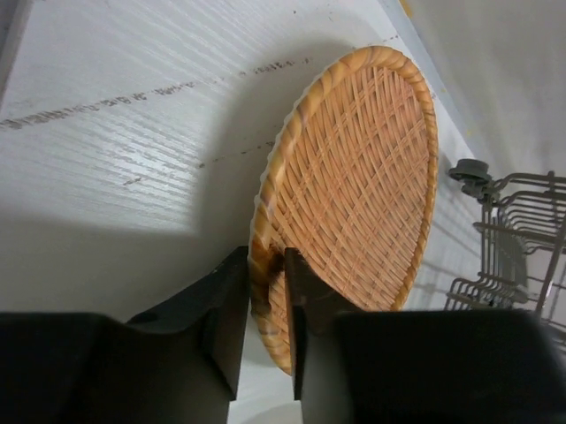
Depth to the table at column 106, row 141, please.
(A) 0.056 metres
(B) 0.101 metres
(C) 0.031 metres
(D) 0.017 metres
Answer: B
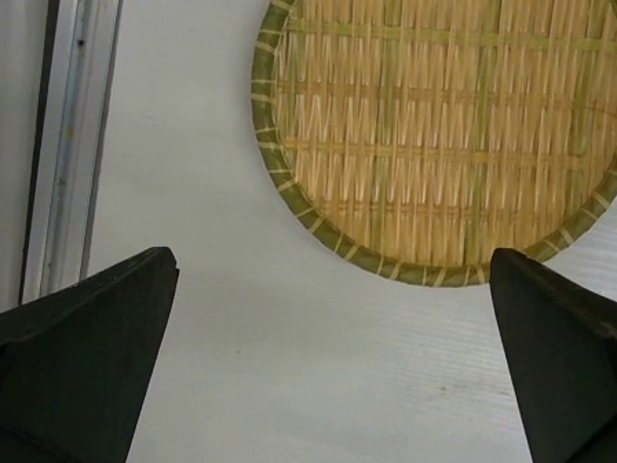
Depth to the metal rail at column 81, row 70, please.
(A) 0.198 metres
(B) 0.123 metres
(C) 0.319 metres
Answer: C
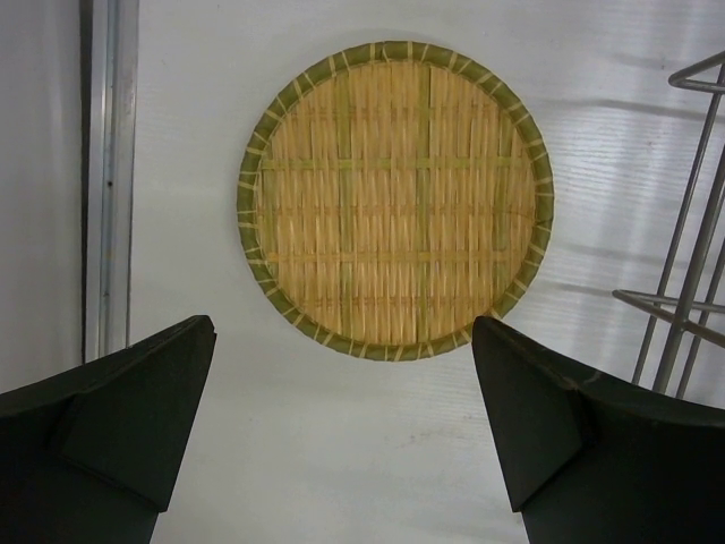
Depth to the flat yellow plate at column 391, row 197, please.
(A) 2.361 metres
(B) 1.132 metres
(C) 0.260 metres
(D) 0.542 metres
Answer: C
